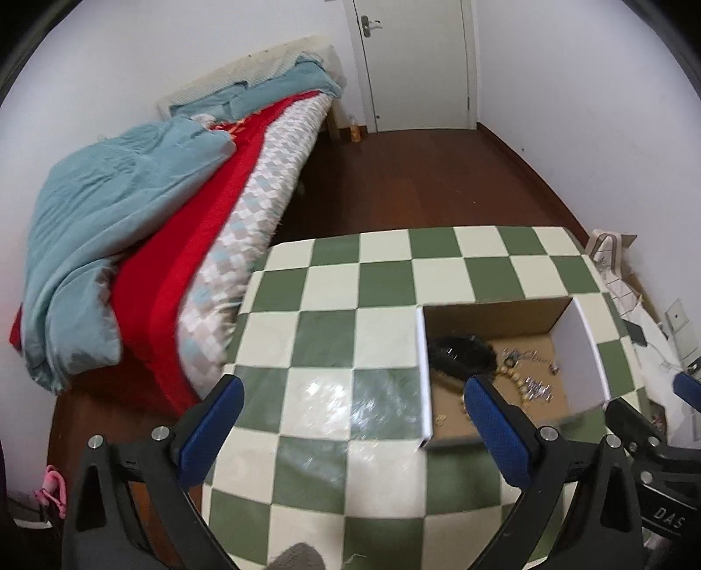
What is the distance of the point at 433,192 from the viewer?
126.4cm

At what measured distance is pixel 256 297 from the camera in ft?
1.25

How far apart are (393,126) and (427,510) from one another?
7.798 ft

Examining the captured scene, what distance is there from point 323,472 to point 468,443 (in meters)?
0.15

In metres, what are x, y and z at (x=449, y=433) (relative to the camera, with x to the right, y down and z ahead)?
(0.096, 0.135, 0.230)

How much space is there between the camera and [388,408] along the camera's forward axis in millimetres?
259

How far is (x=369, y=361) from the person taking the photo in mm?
295

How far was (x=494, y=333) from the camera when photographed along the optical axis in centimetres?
27.2

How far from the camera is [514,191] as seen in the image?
1.21 metres

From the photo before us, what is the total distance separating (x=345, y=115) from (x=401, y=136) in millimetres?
487

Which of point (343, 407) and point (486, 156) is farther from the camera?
point (486, 156)

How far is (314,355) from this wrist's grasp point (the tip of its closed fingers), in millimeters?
188

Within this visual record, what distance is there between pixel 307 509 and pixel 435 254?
1.193 feet

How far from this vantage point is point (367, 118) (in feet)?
6.04

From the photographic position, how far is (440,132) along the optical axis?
5.968 feet

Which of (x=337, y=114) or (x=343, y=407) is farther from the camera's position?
(x=337, y=114)

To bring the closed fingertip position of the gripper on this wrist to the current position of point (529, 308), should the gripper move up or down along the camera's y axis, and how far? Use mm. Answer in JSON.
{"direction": "up", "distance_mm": 24}

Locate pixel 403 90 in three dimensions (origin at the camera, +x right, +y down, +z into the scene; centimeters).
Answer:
(39.5, -162.5, 161.9)

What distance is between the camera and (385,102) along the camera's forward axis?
5.652 feet

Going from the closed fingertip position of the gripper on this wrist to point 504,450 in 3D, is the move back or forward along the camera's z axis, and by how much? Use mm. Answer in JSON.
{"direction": "back", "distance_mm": 63}

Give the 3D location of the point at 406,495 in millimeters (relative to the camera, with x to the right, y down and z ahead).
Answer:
(51, 186, 200)

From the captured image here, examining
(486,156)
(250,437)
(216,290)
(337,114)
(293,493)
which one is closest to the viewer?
(293,493)

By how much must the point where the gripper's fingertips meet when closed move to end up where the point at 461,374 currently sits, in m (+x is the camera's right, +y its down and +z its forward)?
(0.099, 0.036, 0.095)

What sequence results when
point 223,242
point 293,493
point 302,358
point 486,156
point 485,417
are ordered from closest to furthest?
point 485,417 < point 293,493 < point 302,358 < point 223,242 < point 486,156

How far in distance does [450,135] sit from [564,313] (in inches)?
82.22

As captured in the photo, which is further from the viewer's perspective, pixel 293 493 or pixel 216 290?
pixel 216 290

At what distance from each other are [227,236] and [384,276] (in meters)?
0.32
